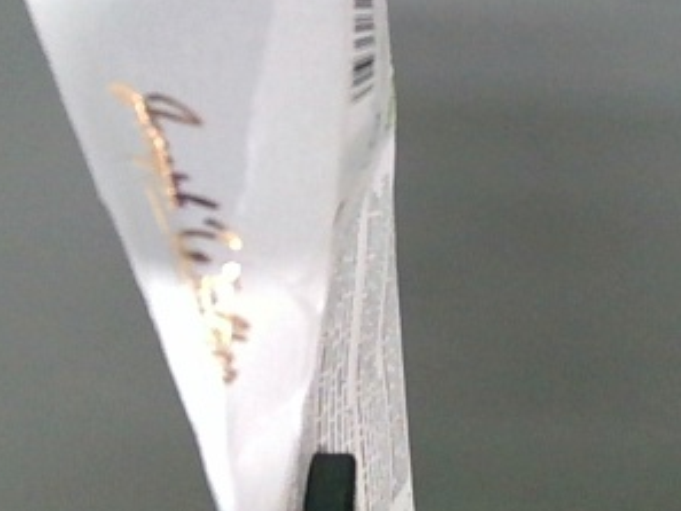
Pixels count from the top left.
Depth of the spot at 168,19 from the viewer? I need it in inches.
Looks like 3.8 inches.
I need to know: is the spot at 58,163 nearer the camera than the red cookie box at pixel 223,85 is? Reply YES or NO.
NO
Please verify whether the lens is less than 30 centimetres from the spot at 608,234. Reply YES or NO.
NO
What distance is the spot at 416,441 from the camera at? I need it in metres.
Somewhere near 0.625 metres.
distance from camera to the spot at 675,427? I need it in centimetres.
That's 62.0 centimetres.
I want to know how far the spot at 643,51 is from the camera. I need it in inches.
That's 20.3 inches.
